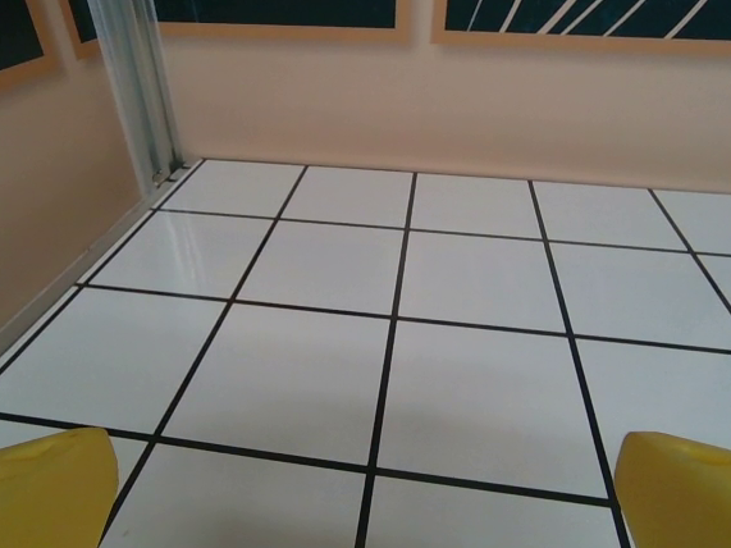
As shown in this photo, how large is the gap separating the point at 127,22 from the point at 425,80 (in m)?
0.262

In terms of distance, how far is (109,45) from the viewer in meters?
0.423

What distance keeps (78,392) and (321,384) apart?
0.399ft

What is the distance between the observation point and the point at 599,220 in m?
0.389

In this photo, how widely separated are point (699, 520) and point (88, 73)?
48.5 cm

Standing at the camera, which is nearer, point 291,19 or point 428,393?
point 428,393

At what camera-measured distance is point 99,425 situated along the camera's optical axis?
9.24 inches

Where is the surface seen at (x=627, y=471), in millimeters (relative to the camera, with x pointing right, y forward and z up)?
(47, 91, -36)

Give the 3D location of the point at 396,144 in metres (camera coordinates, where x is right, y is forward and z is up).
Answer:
(0.029, 0.483, 0.124)

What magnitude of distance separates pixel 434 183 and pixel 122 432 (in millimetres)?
309

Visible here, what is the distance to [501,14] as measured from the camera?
0.409 meters

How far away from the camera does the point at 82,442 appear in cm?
8.4

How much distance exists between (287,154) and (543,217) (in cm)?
25.4

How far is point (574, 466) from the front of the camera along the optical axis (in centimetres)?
21.9

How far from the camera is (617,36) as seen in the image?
1.328 feet

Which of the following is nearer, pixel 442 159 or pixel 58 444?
pixel 58 444

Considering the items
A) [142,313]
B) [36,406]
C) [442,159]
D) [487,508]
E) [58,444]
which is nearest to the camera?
[58,444]

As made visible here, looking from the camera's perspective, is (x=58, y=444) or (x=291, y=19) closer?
(x=58, y=444)

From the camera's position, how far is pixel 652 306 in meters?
0.307

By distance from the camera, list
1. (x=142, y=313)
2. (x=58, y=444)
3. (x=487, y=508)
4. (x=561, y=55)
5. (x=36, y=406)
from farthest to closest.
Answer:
(x=561, y=55) → (x=142, y=313) → (x=36, y=406) → (x=487, y=508) → (x=58, y=444)

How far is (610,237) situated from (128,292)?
0.334m

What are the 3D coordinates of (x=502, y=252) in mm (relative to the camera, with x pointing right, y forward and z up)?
(95, 353, 15)

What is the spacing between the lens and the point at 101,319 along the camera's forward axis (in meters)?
0.293
